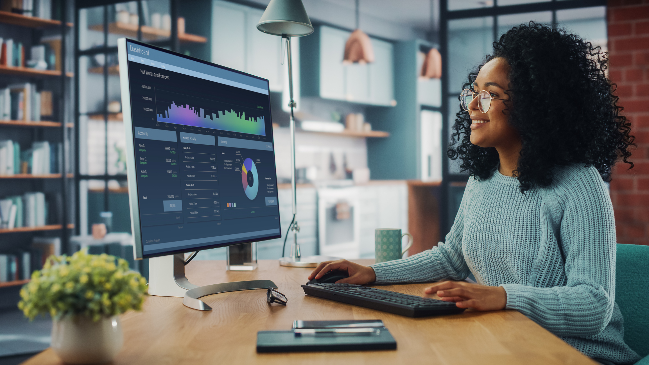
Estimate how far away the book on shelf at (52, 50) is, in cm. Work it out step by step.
Edge pixels: (51, 35), (53, 70)
Actual size ~ 28.4 cm
Apparent size = sqrt((53 - 51)**2 + (70 - 35)**2) = 35 px
Focal length ~ 480 px
Distance from the camera = focal length * actual size / apparent size = 480 * 28.4 / 35 = 389.5 cm
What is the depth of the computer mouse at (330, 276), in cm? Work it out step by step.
Edge pixels: (307, 284), (342, 270)
Actual size ~ 9.1 cm
Apparent size = sqrt((342 - 307)**2 + (284 - 270)**2) = 38 px
Distance from the camera = focal length * actual size / apparent size = 480 * 9.1 / 38 = 114.9 cm
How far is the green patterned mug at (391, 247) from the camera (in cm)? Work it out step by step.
Edge pixels: (375, 243), (412, 243)
Actual size ~ 11.4 cm
Apparent size = 412 - 375 = 37 px
Distance from the camera = focal length * actual size / apparent size = 480 * 11.4 / 37 = 147.9 cm
